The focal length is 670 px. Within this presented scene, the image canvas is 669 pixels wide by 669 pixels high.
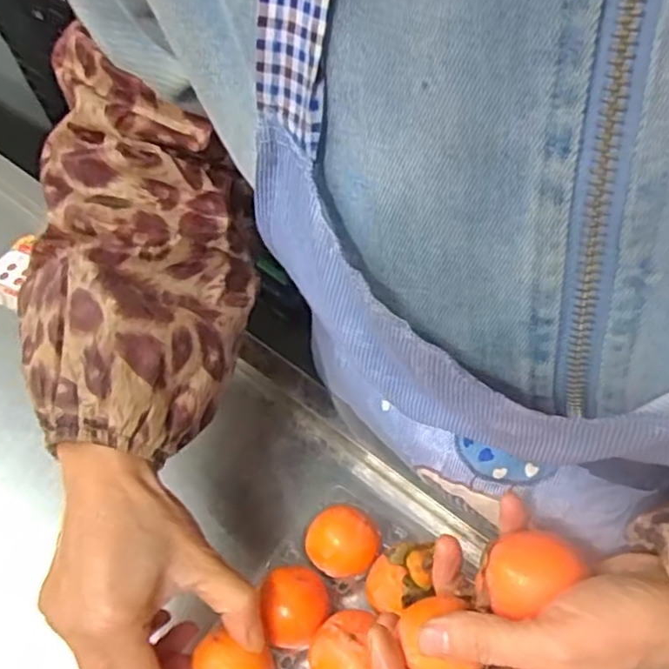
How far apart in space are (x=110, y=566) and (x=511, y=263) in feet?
0.73

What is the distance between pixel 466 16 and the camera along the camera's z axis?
6.59 inches

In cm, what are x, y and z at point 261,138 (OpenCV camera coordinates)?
(-2.2, -5.7, 22.1)

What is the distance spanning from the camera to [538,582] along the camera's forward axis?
0.795 feet

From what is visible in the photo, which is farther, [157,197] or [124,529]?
[157,197]

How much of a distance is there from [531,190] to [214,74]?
120mm

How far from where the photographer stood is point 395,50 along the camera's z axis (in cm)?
18.0

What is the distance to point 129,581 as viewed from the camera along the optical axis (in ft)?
0.96

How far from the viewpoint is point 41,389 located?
0.33 m

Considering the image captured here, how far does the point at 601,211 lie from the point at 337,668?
235mm

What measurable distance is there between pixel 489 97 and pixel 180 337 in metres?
0.21

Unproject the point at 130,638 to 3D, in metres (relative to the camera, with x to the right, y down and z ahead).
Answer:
(-0.090, 0.135, 0.284)

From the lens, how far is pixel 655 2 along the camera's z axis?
14.3 cm

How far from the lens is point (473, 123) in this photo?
0.17 m

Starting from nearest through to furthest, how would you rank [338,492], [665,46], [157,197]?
[665,46] → [157,197] → [338,492]

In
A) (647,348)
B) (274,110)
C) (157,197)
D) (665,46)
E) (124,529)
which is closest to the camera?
(665,46)

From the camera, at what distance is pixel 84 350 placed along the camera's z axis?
319 mm

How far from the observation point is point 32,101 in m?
1.68

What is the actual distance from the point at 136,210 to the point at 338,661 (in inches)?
9.47

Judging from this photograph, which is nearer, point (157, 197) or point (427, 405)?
point (427, 405)

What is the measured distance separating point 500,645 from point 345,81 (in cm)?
19.0

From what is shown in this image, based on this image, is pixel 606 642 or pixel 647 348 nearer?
pixel 647 348

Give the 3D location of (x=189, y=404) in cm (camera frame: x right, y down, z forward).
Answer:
(-7.2, 3.7, 33.9)
